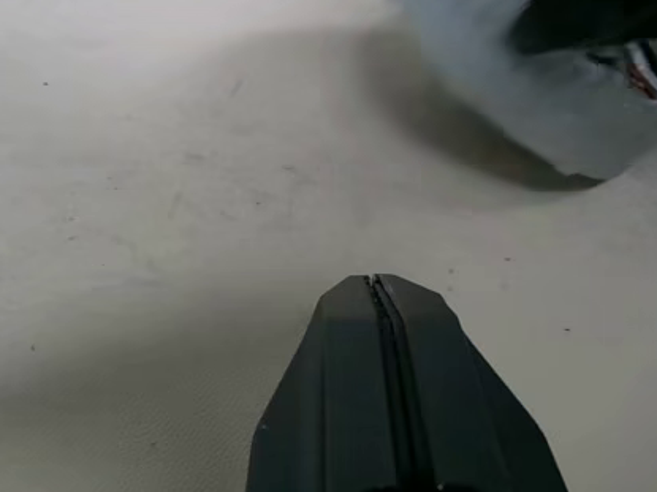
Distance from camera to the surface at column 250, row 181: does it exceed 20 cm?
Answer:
No
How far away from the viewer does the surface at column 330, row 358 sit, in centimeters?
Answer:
7.1 cm
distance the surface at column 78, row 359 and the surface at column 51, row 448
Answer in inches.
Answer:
0.8 in
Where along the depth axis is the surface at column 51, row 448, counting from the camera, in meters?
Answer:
0.115 m
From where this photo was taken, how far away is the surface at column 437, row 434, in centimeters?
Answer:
6.3 cm
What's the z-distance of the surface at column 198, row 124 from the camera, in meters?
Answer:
0.175 m
